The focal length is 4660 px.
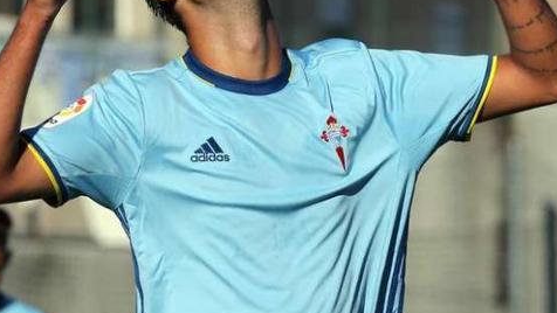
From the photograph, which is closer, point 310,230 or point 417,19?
point 310,230

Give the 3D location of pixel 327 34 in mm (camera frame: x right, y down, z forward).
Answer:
(512, -1290, 49125)

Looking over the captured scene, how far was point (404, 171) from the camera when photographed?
36.4ft

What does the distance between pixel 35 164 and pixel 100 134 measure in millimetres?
243

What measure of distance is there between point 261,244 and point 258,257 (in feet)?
0.10

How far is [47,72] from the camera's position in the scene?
40138 mm

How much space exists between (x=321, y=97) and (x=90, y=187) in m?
0.64

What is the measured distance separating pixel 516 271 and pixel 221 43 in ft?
66.5

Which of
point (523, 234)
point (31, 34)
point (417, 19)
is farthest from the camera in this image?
point (417, 19)

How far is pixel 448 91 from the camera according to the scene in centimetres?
1134

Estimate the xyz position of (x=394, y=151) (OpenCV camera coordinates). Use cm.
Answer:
(28, -1, 1110)

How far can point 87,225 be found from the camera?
35.4 metres

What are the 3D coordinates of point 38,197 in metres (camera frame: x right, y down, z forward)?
(-0.55, 0.10, 10.69)

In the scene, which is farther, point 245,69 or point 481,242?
point 481,242

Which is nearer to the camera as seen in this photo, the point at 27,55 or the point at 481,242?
the point at 27,55

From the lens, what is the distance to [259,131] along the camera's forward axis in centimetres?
1084

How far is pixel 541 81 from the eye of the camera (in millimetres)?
11255

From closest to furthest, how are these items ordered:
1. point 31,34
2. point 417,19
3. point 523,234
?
point 31,34 < point 523,234 < point 417,19

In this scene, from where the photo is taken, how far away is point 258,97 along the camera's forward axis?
11.0 meters

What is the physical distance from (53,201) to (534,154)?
28.0m

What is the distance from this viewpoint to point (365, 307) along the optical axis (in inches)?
427

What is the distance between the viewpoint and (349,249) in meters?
10.8

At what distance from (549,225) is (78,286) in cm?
400
